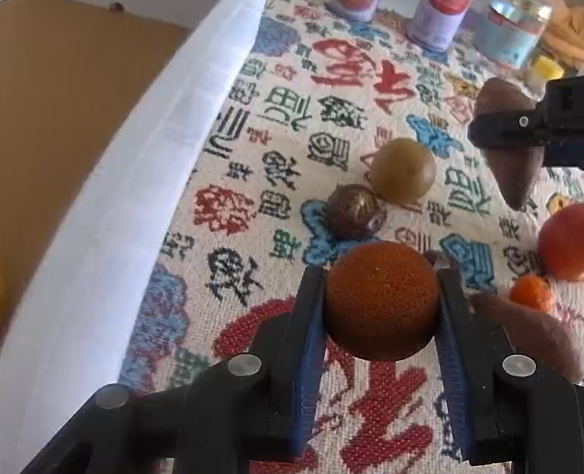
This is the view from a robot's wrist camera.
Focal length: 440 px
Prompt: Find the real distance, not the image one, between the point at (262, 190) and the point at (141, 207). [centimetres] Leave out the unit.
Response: 13.1

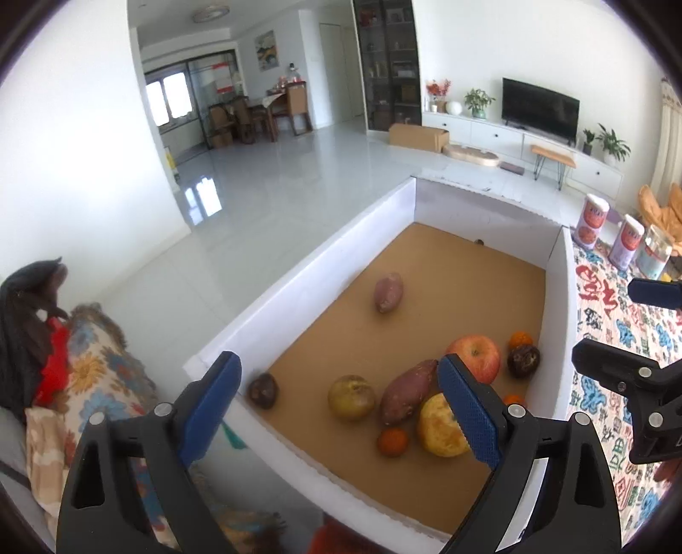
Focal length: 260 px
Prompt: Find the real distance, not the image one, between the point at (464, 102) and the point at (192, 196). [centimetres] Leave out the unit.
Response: 311.3

